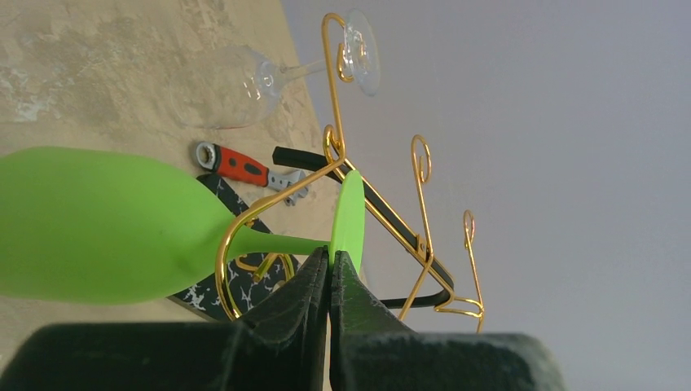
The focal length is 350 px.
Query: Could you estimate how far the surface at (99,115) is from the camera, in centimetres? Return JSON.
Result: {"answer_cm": 29.8}
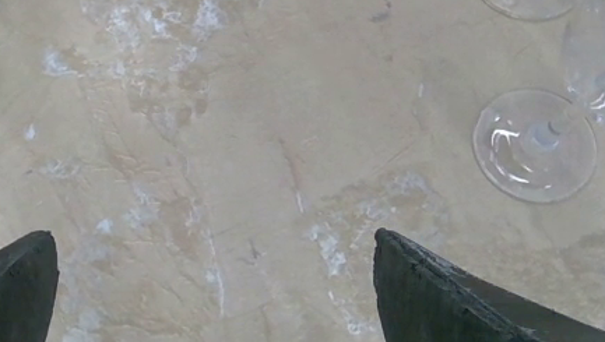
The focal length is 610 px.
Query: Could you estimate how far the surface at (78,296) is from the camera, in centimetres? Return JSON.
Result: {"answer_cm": 32.9}
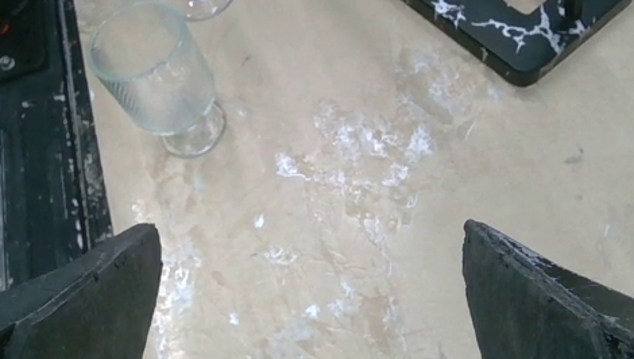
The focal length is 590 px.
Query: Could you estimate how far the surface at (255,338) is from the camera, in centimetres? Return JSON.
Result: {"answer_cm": 39.7}
